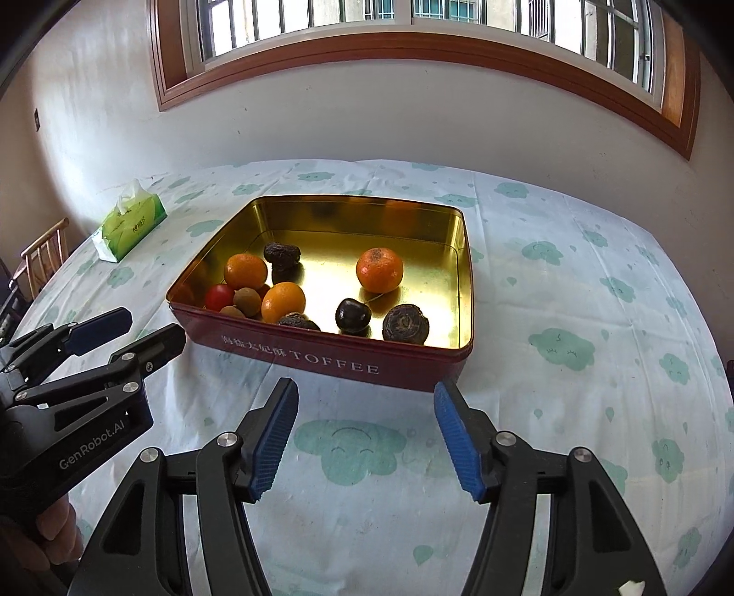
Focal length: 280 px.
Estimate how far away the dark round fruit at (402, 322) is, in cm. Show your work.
Physical size ≈ 3.3 cm
Endpoints: (383, 320), (429, 326)
Size in the image = √((429 − 383)² + (326 − 320)²) = 46 px
Distance = focal length × physical size ÷ size in the image = 280 × 3.3 ÷ 46 = 20.1 cm
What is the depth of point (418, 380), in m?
0.178
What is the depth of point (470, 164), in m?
0.541
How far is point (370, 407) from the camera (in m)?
0.182
